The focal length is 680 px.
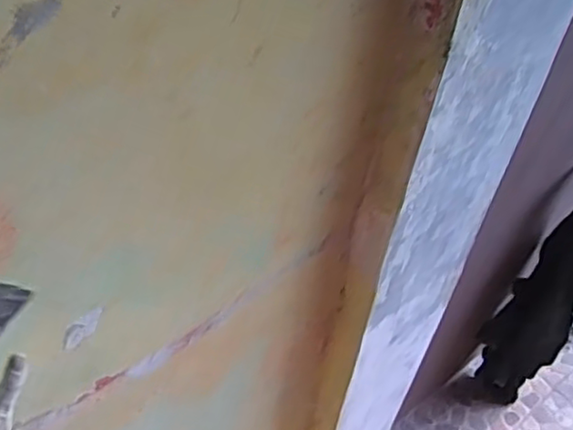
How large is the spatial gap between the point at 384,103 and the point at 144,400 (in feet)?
1.19

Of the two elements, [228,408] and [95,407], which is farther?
[228,408]

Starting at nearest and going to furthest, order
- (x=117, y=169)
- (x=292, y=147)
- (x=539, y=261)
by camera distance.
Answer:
(x=117, y=169) → (x=292, y=147) → (x=539, y=261)

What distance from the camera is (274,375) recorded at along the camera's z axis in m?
0.86

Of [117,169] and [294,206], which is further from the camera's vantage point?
[294,206]

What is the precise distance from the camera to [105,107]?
1.252 feet

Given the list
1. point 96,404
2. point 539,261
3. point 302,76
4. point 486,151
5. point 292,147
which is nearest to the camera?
point 302,76

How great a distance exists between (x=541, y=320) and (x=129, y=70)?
1.20 m

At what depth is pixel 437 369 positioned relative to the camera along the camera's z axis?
5.078 ft

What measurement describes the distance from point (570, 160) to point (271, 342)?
61.0 centimetres

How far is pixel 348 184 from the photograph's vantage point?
0.64 metres

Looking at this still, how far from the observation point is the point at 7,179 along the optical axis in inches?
14.55

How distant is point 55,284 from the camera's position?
454mm

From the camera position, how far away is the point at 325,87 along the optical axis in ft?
1.68

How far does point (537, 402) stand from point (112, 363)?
1.29 meters

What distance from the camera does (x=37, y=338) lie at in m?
0.48

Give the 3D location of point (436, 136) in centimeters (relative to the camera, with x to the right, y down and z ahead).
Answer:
(13.1, -6.9, 59.6)

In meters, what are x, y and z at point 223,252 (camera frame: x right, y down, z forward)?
(-0.054, 0.032, 0.576)

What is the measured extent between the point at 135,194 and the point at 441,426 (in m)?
1.28

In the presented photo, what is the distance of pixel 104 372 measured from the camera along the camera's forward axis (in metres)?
0.57

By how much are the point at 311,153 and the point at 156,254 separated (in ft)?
0.50

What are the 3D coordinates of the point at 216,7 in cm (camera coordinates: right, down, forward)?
(-4.0, -11.9, 38.9)

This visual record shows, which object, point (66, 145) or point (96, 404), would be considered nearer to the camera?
point (66, 145)
